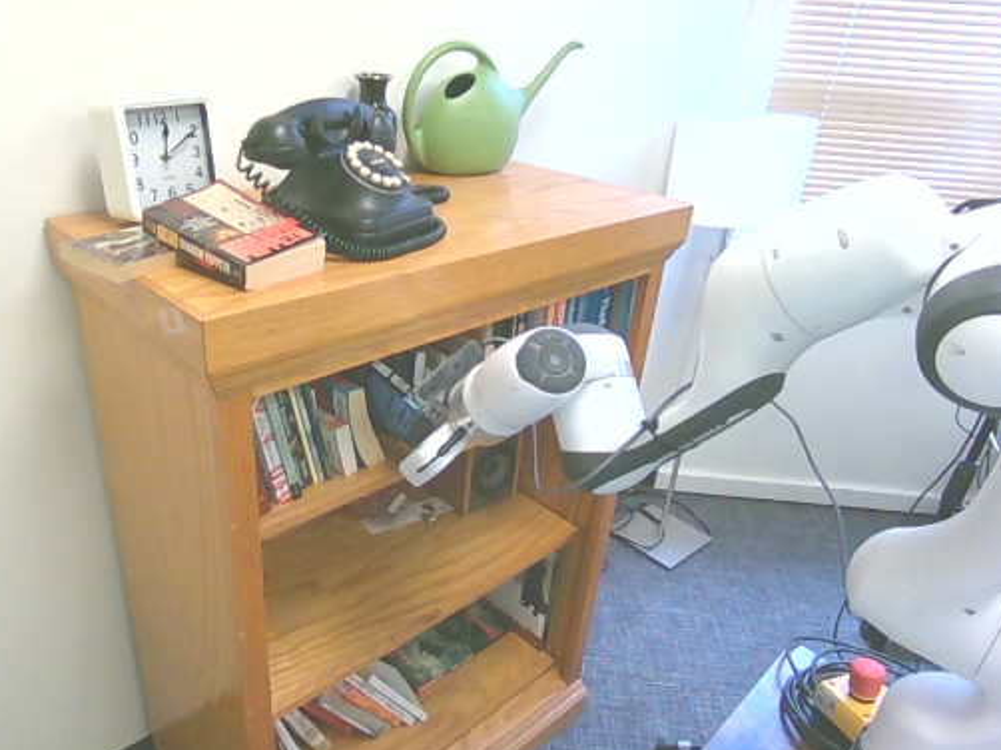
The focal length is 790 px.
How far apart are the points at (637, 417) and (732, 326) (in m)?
0.15
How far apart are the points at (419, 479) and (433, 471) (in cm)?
3.0
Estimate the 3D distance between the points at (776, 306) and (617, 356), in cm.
19.4
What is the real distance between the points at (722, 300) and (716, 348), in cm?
4.5
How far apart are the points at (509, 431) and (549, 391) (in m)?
0.11
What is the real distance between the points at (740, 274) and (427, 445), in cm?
37.8
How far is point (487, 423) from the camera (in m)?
0.86
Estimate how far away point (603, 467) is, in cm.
82.5
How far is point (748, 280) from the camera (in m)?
0.69
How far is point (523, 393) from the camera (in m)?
0.78
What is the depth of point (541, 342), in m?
0.79
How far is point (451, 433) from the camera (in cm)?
92.4
